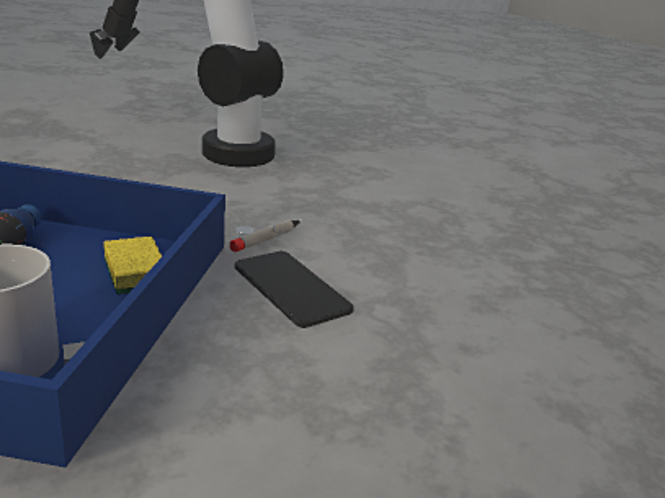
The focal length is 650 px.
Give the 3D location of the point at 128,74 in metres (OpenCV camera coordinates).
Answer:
(-0.529, -0.454, 1.686)

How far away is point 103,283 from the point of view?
0.746 meters

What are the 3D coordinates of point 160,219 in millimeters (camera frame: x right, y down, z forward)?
(-223, -39, 847)

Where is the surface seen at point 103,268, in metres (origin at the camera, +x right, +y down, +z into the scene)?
(-0.271, 0.023, 0.776)

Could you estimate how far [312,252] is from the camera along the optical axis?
872 mm

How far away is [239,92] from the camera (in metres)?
1.073

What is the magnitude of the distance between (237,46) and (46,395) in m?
0.752

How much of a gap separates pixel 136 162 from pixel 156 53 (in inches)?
38.80

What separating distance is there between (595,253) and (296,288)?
0.475 meters

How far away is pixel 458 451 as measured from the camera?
55.8 centimetres

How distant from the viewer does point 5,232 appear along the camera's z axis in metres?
0.753

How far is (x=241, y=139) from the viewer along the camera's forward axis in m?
1.144

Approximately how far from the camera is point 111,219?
0.858 m

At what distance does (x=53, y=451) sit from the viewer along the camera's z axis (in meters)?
0.499

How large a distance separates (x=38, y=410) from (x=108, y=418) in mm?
82

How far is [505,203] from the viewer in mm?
1108
